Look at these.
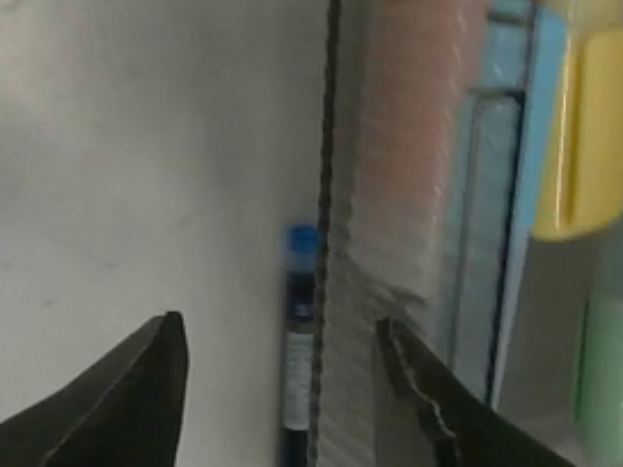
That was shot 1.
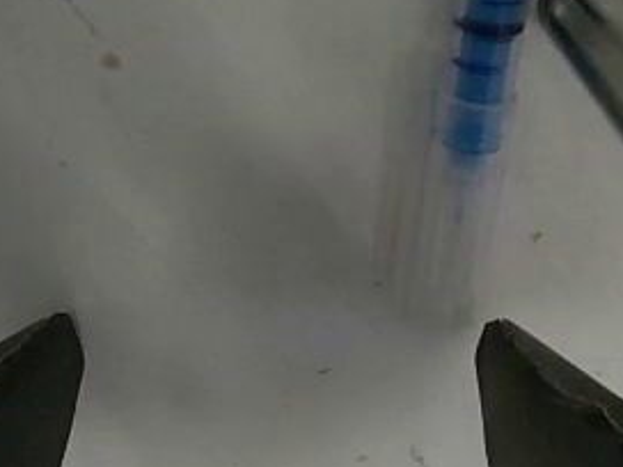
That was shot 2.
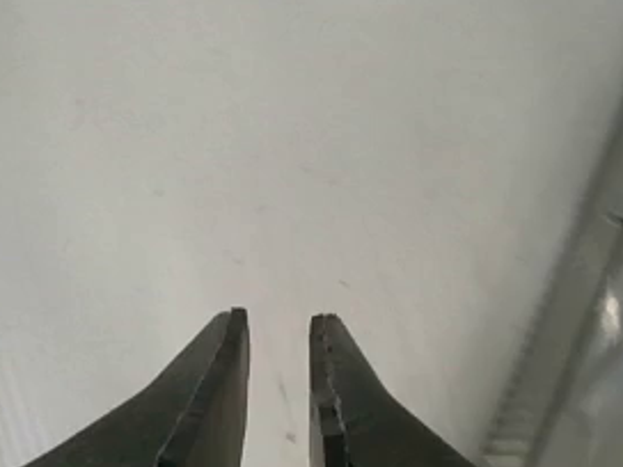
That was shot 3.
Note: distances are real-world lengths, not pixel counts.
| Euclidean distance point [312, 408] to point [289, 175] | 0.18 m |
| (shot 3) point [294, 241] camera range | 0.29 m |
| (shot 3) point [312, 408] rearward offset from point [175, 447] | 0.03 m |
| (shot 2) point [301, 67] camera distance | 0.13 m |
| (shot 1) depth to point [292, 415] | 0.26 m |
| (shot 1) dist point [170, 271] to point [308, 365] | 0.05 m |
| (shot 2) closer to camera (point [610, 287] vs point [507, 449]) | Point [507, 449] |
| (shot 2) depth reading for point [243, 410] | 0.16 m |
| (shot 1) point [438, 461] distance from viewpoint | 0.09 m |
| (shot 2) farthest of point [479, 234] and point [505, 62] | Point [479, 234] |
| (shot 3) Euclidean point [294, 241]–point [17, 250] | 0.09 m |
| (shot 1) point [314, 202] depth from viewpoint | 0.25 m |
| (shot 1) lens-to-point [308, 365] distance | 0.26 m |
